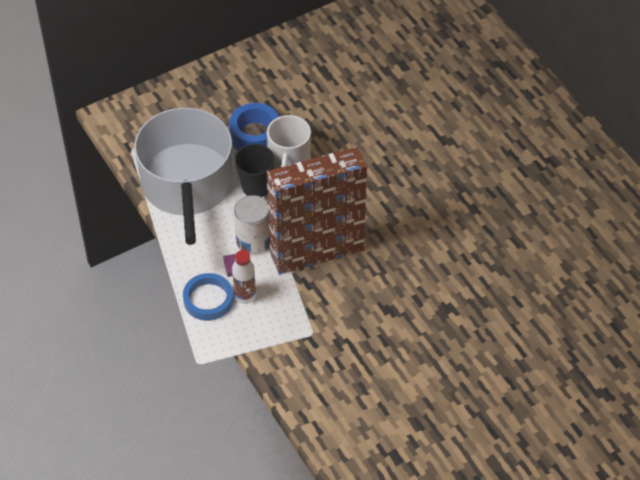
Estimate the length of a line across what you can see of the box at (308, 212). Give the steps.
True size: about 19.4 cm
Endpoints: (269, 223), (365, 197)
Size in pixels = sqrt((365 - 269)^2 + (223 - 197)^2) = 99 px
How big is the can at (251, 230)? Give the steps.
True size: about 12.3 cm
Endpoints: (250, 196), (253, 254)
Size in pixels = sqrt((253 - 250)^2 + (254 - 196)^2) = 58 px
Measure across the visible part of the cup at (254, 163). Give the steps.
True size: about 10.4 cm
Endpoints: (254, 144), (254, 194)
Size in pixels = 194 - 144 = 50 px
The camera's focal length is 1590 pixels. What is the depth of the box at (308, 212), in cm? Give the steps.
Distance = focal length * true size / size in pixels = 1590 * 19.4 / 99 = 311.6 cm
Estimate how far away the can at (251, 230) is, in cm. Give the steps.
Distance = focal length * true size / size in pixels = 1590 * 12.3 / 58 = 337.2 cm
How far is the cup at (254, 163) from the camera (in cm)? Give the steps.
Distance = focal length * true size / size in pixels = 1590 * 10.4 / 50 = 330.7 cm
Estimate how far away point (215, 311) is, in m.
3.148
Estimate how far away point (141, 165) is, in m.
3.252
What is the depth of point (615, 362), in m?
3.106
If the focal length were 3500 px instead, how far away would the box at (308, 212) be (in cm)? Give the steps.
Distance = focal length * true size / size in pixels = 3500 * 19.4 / 99 = 685.9 cm
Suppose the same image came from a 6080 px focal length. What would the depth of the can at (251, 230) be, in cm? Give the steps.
Distance = focal length * true size / size in pixels = 6080 * 12.3 / 58 = 1289.4 cm
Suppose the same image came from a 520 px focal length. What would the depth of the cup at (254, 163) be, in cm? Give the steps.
Distance = focal length * true size / size in pixels = 520 * 10.4 / 50 = 108.2 cm
